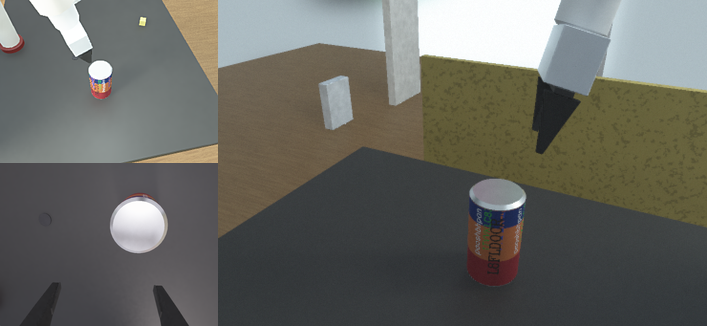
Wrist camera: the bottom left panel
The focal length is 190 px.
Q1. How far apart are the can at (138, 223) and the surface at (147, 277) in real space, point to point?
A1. 17.8 centimetres.

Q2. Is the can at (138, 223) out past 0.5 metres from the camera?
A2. Nope.

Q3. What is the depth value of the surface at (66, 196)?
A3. 34.7 centimetres.

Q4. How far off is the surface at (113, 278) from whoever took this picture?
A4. 38.1 centimetres.

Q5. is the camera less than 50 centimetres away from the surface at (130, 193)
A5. Yep.

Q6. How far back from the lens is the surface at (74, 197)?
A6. 34.6 centimetres.

